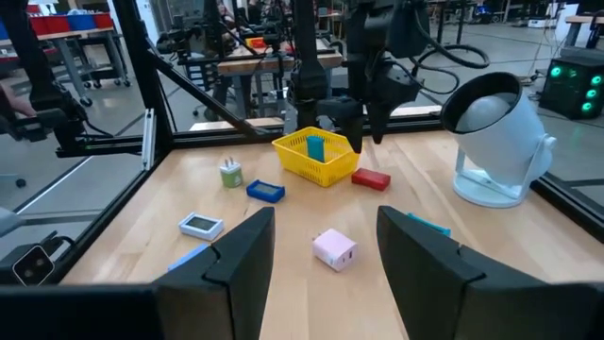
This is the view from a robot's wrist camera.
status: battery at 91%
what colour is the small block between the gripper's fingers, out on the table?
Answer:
pale pink
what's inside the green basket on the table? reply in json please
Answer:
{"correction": "the basket is yellow, not green", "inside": "a blue-teal object"}
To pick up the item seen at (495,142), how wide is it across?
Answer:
~15.6 centimeters.
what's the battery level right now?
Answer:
the battery is at 91%.
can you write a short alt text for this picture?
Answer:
a robot gripper's view of a wooden table with small objects scattered on it and other robot arms behind.
